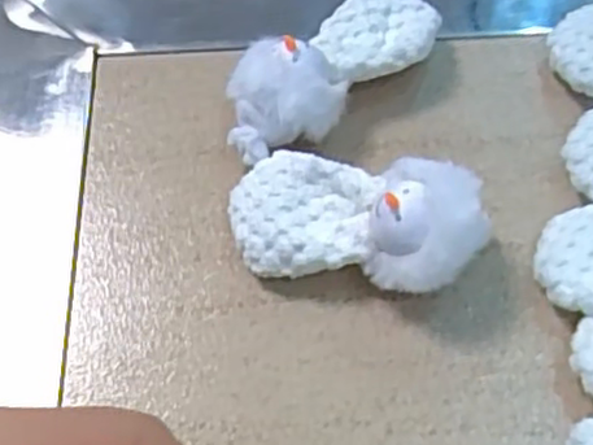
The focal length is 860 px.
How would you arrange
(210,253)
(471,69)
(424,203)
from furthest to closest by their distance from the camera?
(471,69), (210,253), (424,203)

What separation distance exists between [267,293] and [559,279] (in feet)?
0.307

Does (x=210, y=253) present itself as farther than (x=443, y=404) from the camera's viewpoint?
Yes

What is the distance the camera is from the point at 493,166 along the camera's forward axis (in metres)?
0.308

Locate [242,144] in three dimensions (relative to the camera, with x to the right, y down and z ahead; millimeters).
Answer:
(-19, -27, 298)

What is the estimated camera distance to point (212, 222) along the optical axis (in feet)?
0.981

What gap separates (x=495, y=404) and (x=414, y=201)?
2.66 inches

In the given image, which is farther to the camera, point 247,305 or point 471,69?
point 471,69

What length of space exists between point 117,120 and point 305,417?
13.4cm

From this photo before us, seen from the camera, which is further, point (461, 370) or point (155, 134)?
point (155, 134)

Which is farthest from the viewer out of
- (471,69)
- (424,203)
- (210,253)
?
(471,69)

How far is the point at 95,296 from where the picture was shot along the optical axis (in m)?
0.290

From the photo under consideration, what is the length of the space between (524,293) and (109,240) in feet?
0.467

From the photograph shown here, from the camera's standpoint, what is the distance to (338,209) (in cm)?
28.1

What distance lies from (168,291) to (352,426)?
0.249 ft

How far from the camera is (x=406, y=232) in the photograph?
262mm

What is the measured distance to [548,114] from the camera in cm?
32.0

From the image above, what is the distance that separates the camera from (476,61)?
0.333 m

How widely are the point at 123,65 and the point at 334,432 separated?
0.546 ft

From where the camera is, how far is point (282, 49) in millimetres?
297

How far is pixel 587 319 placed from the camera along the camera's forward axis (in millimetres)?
265

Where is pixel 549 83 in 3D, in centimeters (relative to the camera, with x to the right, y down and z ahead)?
(9.5, -5.2, 32.6)

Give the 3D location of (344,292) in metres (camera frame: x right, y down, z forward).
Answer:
(0.016, 0.023, 0.285)
